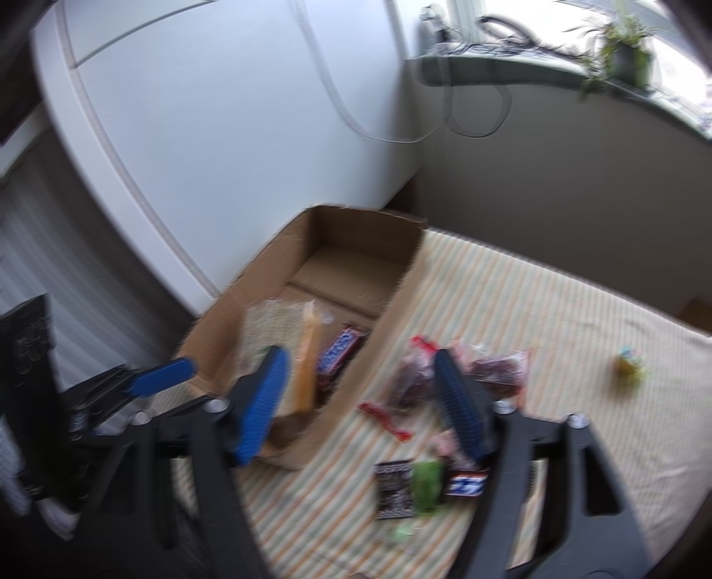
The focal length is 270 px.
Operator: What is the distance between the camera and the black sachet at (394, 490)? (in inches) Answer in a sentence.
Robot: The estimated depth of the black sachet at (394, 490) from the camera is 6.4 in.
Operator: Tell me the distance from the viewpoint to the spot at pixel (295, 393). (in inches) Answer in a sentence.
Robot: Seen from the camera, the spot at pixel (295, 393) lies at a depth of 8.0 in.
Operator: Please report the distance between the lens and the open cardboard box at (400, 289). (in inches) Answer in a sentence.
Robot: The open cardboard box at (400, 289) sits 8.7 in from the camera.
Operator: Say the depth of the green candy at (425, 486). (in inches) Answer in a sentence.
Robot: Along the camera's viewing axis, the green candy at (425, 486) is 6.2 in out.
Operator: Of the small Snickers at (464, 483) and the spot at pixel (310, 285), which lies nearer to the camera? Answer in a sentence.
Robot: Comparing the small Snickers at (464, 483) and the spot at pixel (310, 285), the smaller distance from the camera belongs to the small Snickers at (464, 483).
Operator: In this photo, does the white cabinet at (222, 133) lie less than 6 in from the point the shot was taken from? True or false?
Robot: false
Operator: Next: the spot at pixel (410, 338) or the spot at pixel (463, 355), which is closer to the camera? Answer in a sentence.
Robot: In the comparison between the spot at pixel (410, 338) and the spot at pixel (463, 355), the closer to the camera is the spot at pixel (463, 355).
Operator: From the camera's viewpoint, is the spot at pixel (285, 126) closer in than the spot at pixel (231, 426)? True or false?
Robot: false
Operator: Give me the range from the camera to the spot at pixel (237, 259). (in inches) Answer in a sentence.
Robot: The distance from the camera to the spot at pixel (237, 259) is 14.5 in.
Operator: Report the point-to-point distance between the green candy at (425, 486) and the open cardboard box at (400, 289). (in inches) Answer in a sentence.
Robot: The distance of the green candy at (425, 486) from the open cardboard box at (400, 289) is about 6.3 in.
